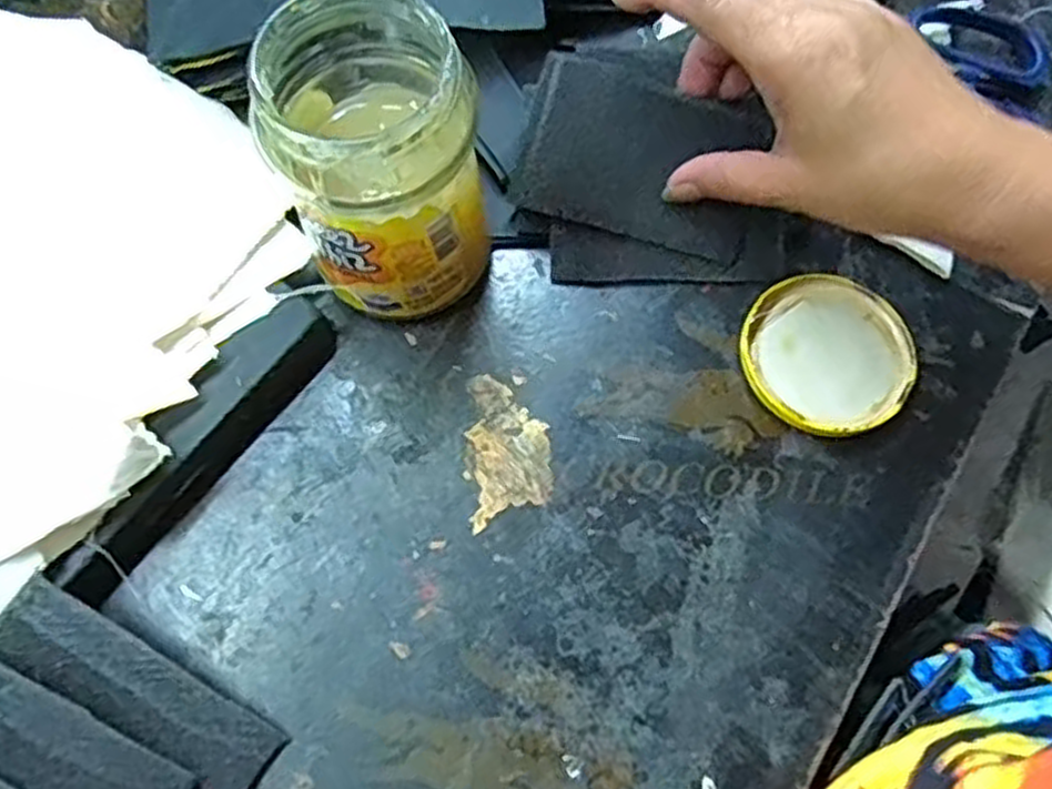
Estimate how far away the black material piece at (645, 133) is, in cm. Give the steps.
Edge pixels: (522, 138), (769, 138)
Real span ≈ 10.9 cm
Apparent span = 769 − 522 = 247 px
Focal length ≈ 860 px
Depth = focal length × real span ÷ apparent span = 860 × 10.9 ÷ 247 = 38.0 cm
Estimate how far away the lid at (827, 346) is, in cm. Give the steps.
Edge pixels: (738, 355), (918, 357)
Real span ≈ 7.8 cm
Apparent span = √((918 − 738)² + (357 − 355)²) = 180 px
Depth = focal length × real span ÷ apparent span = 860 × 7.8 ÷ 180 = 37.3 cm
